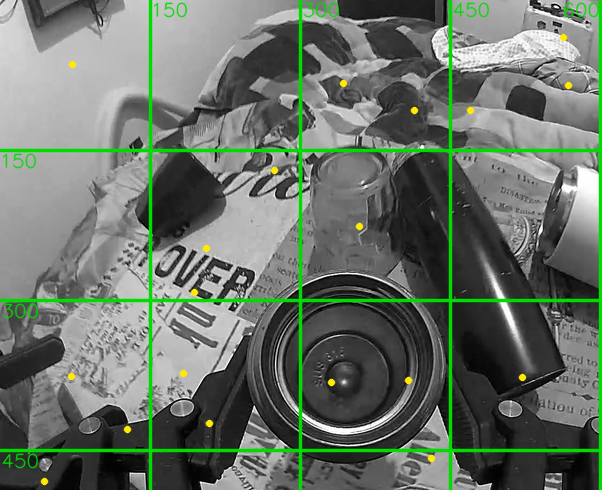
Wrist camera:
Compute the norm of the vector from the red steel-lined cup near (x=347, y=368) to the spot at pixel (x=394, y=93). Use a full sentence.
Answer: The straight-line distance between the red steel-lined cup near (x=347, y=368) and the spot at pixel (x=394, y=93) is 61.9 centimeters.
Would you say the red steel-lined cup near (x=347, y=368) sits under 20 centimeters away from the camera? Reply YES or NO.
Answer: YES
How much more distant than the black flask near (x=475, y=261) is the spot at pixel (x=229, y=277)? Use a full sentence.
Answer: Subtracting the depth of the black flask near (x=475, y=261) from that of the spot at pixel (x=229, y=277) gives 11.6 centimeters.
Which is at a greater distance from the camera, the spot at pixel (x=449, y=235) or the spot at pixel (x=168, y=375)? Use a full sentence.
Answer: Between the spot at pixel (x=168, y=375) and the spot at pixel (x=449, y=235), the one that lies farther from the camera is the spot at pixel (x=168, y=375).
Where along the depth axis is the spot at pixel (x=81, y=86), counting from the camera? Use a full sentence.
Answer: The distance from the camera to the spot at pixel (x=81, y=86) is 95.4 centimeters.
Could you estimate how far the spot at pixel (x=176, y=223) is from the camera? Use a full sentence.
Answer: The spot at pixel (x=176, y=223) sits 33.7 centimeters from the camera.
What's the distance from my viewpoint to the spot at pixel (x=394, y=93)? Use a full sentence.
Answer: Along the camera's viewing axis, the spot at pixel (x=394, y=93) is 58.5 centimeters out.
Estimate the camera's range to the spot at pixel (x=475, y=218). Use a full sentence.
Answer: From where the picture was taken, the spot at pixel (x=475, y=218) is about 19.4 centimeters away.
